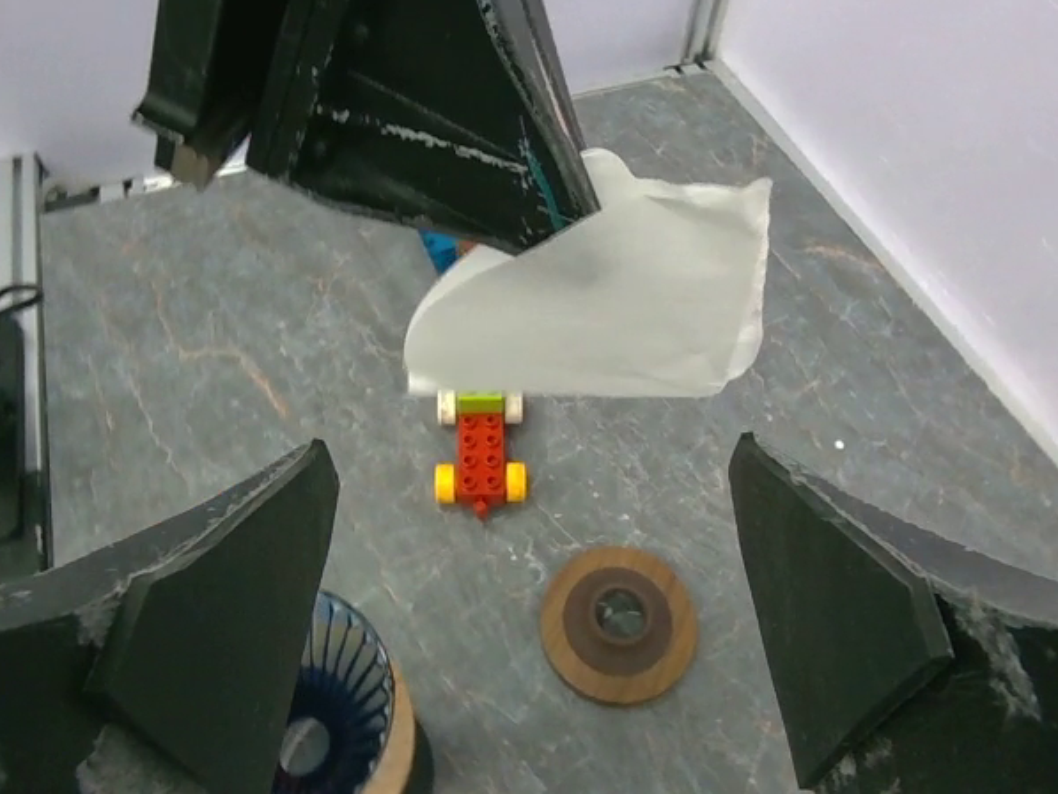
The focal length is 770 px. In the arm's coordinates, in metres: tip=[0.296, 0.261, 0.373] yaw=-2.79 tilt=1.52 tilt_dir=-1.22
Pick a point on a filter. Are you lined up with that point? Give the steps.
Filter: pixel (626, 298)
Where the gripper would land if lowered straight down: (495, 771)
Gap right in the picture ≈ 0.024 m
Gap up in the picture ≈ 0.054 m
Picture right, in the arm's axes = (cos(yaw), sin(yaw)) = (cos(-2.79), sin(-2.79)) = (-0.939, -0.344)
Picture up, in the arm's axes = (-sin(yaw), cos(yaw)) = (0.344, -0.939)
Move = gap right * picture right + gap up * picture up = 0.024 * (-0.939, -0.344) + 0.054 * (0.344, -0.939) = (-0.004, -0.059) m
New position = tip + move = (0.296, 0.261) + (-0.004, -0.059) = (0.292, 0.202) m
Distance to move = sqrt((-0.004)^2 + (-0.059)^2) = 0.059 m
Lined up (within 0.02 m)? 0.059 >= 0.02, so no
